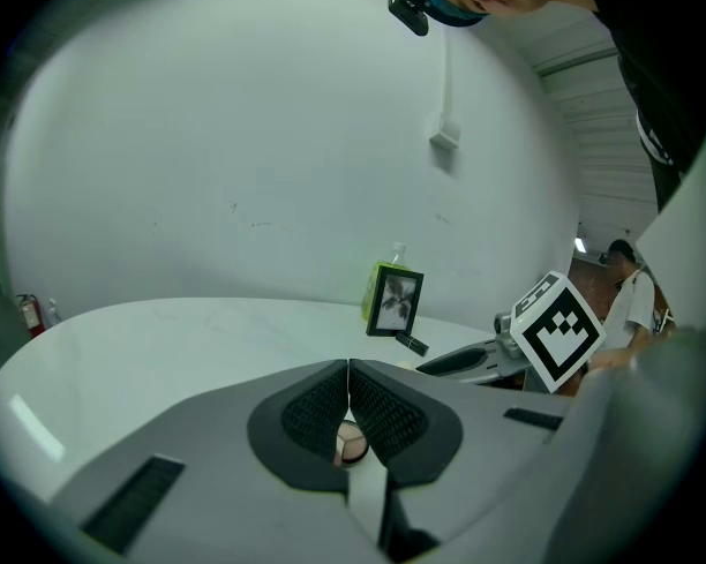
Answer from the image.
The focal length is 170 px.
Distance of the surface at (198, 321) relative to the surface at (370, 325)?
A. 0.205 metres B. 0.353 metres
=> B
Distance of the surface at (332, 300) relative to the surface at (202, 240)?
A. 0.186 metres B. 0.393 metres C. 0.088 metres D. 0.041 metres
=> B
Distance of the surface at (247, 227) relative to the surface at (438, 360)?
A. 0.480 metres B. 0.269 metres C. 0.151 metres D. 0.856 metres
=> A
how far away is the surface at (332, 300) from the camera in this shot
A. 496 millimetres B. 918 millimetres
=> A
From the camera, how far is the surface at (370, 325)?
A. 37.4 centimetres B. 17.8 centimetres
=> A
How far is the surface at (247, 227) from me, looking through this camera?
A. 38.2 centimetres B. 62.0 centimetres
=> A
